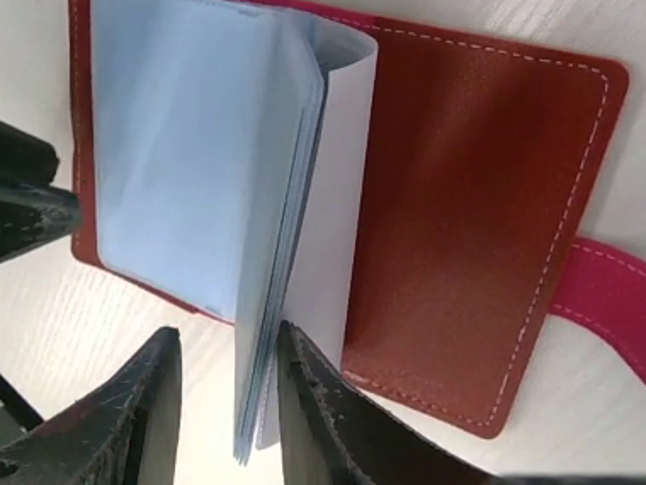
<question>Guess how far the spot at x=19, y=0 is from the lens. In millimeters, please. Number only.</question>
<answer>217</answer>
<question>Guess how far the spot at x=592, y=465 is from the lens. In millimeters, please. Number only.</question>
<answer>184</answer>
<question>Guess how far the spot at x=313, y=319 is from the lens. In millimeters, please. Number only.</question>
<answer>162</answer>
